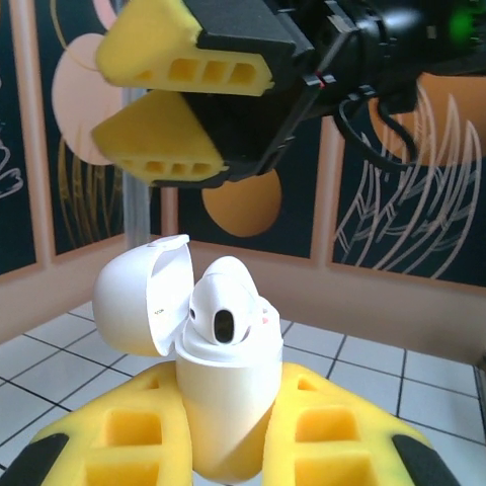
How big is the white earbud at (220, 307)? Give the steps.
Actual span ≈ 1.5 cm
Opposite edges: (197, 331), (251, 277)
Span in pixels = sqrt((251 - 197)^2 + (331 - 277)^2) = 76 px
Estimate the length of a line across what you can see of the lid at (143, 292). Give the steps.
Actual span ≈ 2.2 cm
Opposite edges: (143, 245), (143, 355)
Span in pixels = 355 - 245 = 110 px
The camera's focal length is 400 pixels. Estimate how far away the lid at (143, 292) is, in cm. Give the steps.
Depth = focal length * actual span / span in pixels = 400 * 2.2 / 110 = 8.0 cm
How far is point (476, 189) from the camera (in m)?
0.64
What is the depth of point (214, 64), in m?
0.14
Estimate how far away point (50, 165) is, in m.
0.72
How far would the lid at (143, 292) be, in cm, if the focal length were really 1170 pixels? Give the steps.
Depth = focal length * actual span / span in pixels = 1170 * 2.2 / 110 = 23.4 cm
